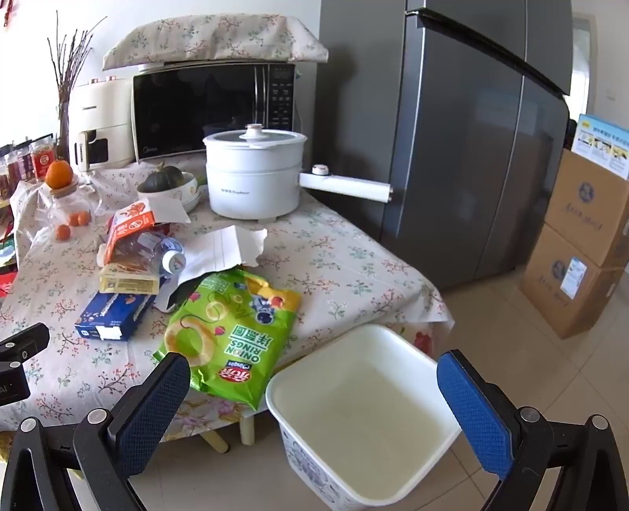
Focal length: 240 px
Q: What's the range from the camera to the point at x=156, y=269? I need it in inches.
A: Around 14.9 in.
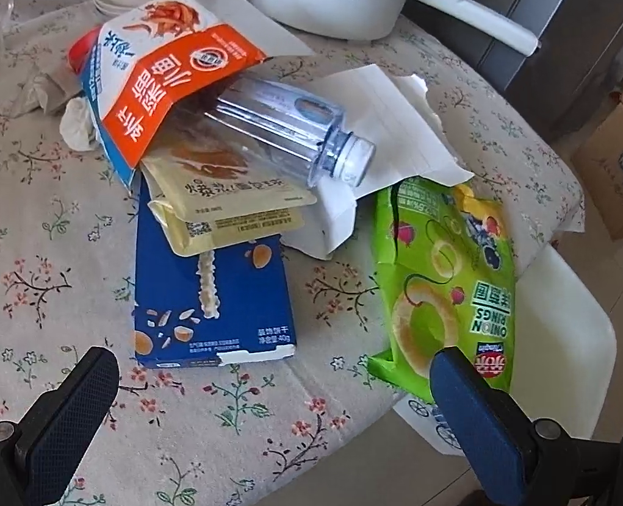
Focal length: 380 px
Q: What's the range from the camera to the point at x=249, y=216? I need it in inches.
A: Around 8.5 in.
